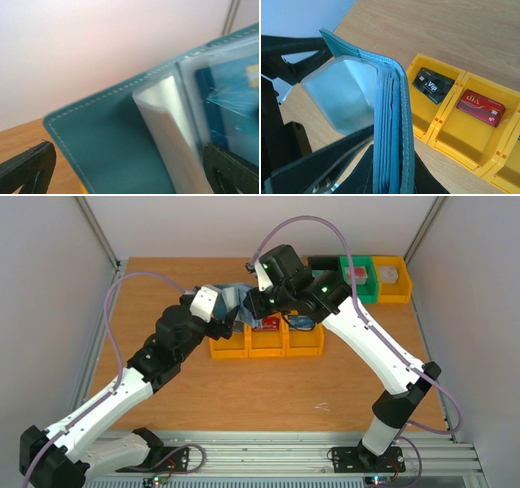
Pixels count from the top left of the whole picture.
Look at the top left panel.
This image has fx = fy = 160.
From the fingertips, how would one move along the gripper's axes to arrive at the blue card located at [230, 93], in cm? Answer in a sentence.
To touch the blue card located at [230, 93], the robot must shift its gripper 5.1 cm to the right, 3.9 cm up and 0.1 cm forward.
